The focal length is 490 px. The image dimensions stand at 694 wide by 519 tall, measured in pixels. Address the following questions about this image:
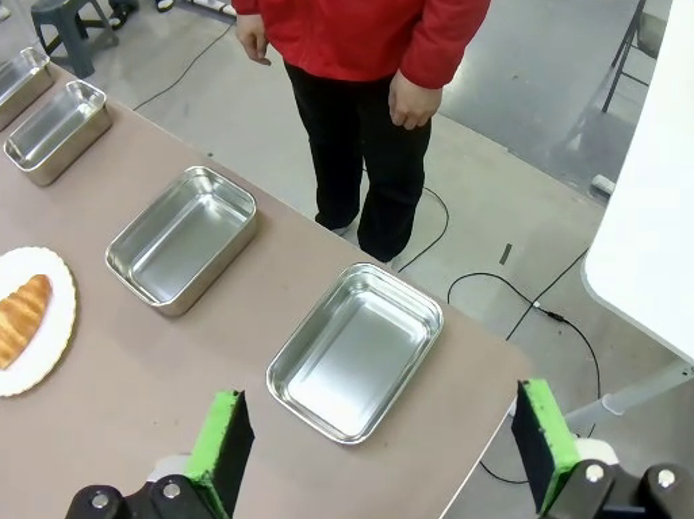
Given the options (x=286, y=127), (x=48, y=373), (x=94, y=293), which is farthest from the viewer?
(x=286, y=127)

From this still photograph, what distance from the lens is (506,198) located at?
173.4 cm

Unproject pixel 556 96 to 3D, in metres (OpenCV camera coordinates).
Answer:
(0.955, -0.747, 2.008)

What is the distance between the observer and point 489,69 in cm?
209.3

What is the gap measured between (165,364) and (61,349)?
148mm

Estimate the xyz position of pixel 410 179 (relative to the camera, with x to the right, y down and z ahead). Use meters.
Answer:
(0.155, -0.197, 1.178)

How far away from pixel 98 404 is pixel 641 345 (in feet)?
5.235

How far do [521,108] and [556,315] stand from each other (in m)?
0.963

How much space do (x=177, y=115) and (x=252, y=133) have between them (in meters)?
0.378

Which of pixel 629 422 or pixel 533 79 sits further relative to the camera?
pixel 533 79

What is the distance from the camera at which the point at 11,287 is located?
23.36 inches

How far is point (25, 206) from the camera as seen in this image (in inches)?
26.45

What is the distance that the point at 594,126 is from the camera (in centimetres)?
191.9

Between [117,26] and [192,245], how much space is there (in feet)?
7.866

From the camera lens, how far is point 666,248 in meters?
0.626

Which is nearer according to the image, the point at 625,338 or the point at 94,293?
the point at 94,293

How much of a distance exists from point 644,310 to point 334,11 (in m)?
0.621

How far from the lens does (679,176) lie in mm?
692

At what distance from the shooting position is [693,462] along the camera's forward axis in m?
1.213

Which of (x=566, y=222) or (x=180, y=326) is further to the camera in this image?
(x=566, y=222)

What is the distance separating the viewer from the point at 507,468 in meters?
1.295

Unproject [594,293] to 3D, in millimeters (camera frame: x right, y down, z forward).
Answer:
(332, 46, 597)

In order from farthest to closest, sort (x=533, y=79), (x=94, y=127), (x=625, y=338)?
(x=533, y=79), (x=625, y=338), (x=94, y=127)
